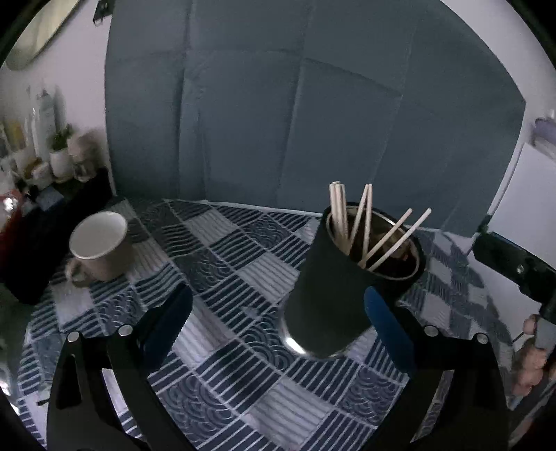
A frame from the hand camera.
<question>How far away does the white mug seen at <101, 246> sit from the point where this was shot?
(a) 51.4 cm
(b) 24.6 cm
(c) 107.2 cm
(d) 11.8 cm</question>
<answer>b</answer>
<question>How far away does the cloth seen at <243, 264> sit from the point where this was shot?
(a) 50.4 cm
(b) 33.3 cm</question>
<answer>b</answer>
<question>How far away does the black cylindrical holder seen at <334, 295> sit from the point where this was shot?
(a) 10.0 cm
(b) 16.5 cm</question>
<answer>b</answer>
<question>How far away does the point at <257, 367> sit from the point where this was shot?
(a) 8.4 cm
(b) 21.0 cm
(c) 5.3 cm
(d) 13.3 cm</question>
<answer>b</answer>
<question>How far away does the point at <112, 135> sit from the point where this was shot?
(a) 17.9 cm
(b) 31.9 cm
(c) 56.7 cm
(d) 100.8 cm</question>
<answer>b</answer>
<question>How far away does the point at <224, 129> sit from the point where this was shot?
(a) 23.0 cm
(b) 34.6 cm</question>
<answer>b</answer>
